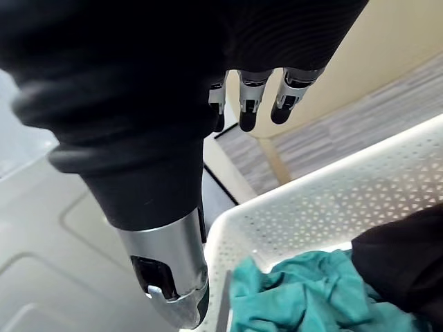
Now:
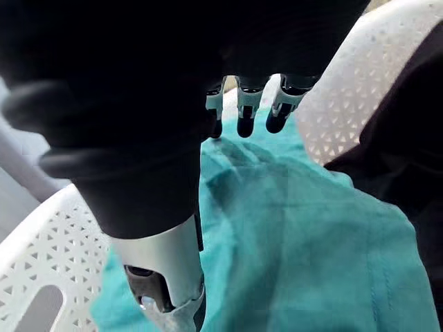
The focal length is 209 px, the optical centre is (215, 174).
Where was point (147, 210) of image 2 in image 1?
on the gripper
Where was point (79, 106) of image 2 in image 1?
on the gripper
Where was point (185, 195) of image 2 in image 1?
on the gripper
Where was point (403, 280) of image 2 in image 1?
out of view
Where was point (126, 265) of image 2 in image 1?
on the gripper
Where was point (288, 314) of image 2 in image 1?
out of view
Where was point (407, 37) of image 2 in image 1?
out of view
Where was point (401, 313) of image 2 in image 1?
out of view
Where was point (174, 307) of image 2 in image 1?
on the gripper
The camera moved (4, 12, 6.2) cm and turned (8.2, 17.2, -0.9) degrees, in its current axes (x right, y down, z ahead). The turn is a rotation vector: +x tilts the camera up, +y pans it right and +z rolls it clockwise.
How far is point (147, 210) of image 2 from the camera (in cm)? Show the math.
In image 1: it moves with the camera, so can't triangulate
Depth by eye ≈ 5.4 cm
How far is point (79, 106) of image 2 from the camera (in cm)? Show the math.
In image 1: it moves with the camera, so can't triangulate
Depth by eye ≈ 4.0 cm
